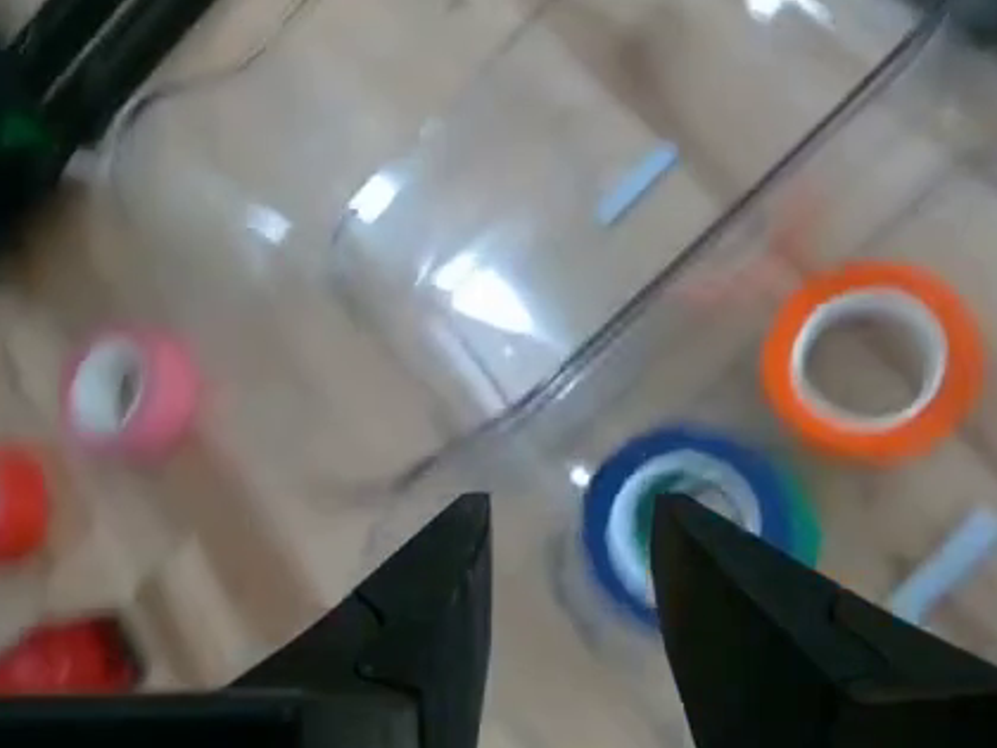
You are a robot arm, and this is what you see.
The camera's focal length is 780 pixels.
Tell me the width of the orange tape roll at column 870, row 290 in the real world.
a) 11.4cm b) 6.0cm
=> b
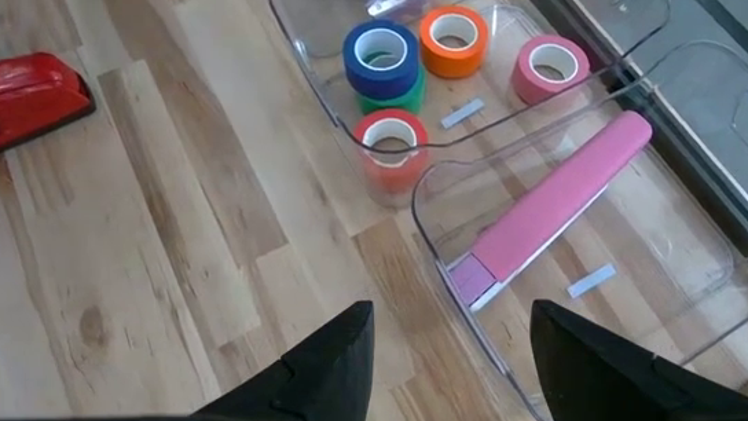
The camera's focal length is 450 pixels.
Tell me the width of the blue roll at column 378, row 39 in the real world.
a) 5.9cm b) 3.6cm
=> a
